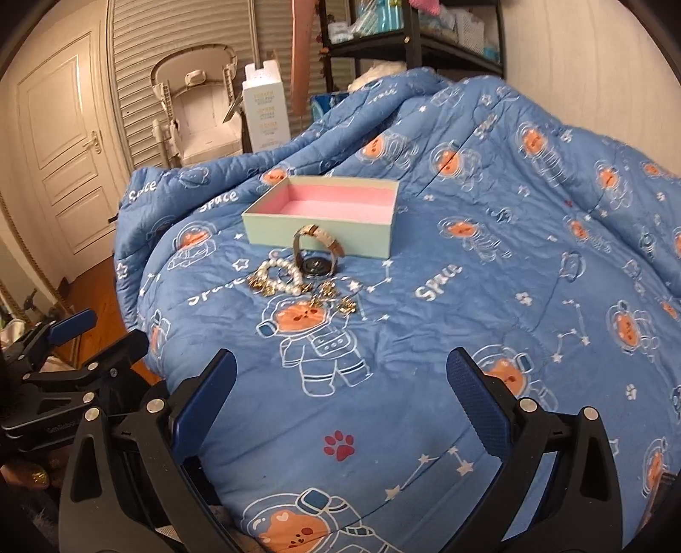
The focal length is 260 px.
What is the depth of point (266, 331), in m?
0.23
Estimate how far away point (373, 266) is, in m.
0.31
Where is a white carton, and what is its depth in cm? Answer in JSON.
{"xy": [263, 87], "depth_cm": 55.8}
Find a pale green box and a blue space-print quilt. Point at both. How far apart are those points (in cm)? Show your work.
Pale green box: at (362, 229), depth ≈ 30.0 cm
Blue space-print quilt: at (535, 254), depth ≈ 29.6 cm
Gap across the image ≈ 25.4 cm
Depth gap = 30.0 − 29.6 = 0.4 cm
Straight-line distance = √(gap across the image² + depth gap²) = √(25.4² + 0.4²) = 25.4 cm
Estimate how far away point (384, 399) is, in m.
0.18
